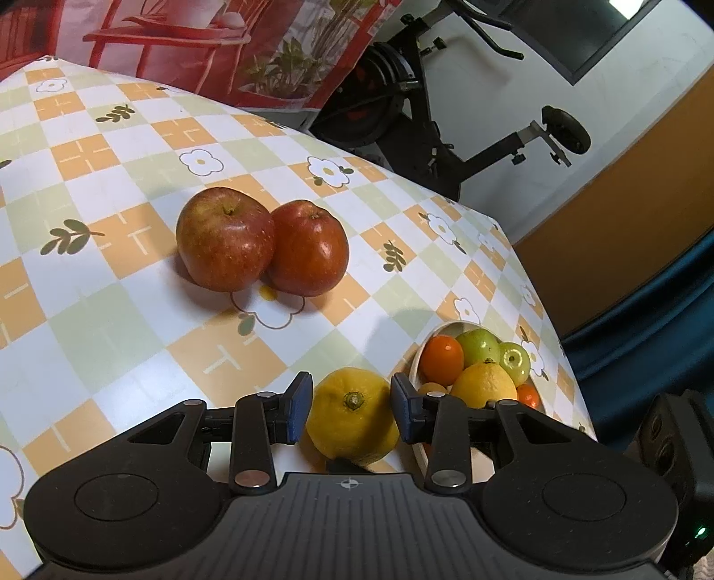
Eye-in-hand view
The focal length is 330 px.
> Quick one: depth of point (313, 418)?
Approx. 15.4 cm
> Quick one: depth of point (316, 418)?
Approx. 15.3 cm
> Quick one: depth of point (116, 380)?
Approx. 14.5 cm
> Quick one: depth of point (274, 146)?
Approx. 34.5 cm
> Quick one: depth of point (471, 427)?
Approx. 9.5 cm
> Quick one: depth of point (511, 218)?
Approx. 133.8 cm
